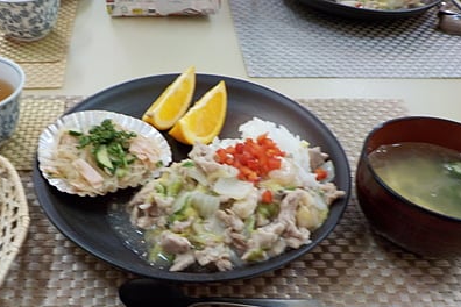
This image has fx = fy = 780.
How far does the small white dish at pixel (x=84, y=127) extend at its longest? (in inches)
3.9
Can the hand, opened 20 inches, get around the black plate at pixel (x=239, y=112)?
Yep
what is distance between the black plate at pixel (x=239, y=112) and the small white dish at pixel (x=84, y=127)
(in inches)
5.2
Quick one: the small white dish at pixel (x=84, y=127) or the metal spoon at pixel (x=177, y=300), which is farther out from the camera?
small white dish
How far off is the metal spoon at pixel (x=177, y=300) from the stir-fried pork and cabbage at pixel (x=235, y=200)? (in inches)
3.5
